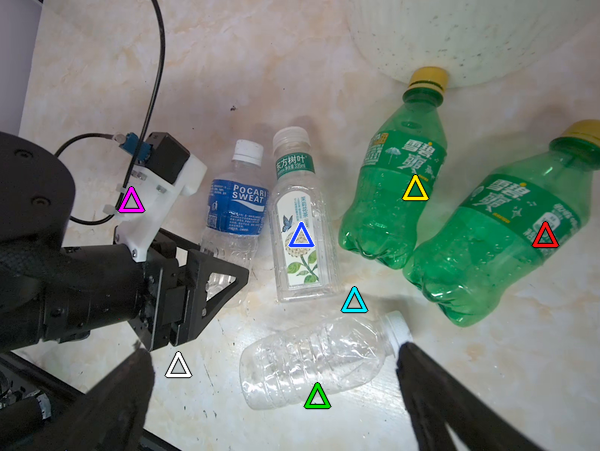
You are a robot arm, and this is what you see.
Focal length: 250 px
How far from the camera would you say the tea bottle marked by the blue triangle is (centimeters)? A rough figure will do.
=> 22 centimetres
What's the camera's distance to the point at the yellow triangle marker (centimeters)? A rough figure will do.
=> 21 centimetres
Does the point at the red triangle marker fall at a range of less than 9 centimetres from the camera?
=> no
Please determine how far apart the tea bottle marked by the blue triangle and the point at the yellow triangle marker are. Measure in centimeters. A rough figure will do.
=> 10 centimetres
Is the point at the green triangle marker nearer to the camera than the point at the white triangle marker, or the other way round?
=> the point at the green triangle marker
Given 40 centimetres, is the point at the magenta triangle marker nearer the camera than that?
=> yes
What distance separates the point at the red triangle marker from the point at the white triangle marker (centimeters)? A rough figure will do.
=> 38 centimetres
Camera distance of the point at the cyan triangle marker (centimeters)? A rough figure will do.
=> 27 centimetres
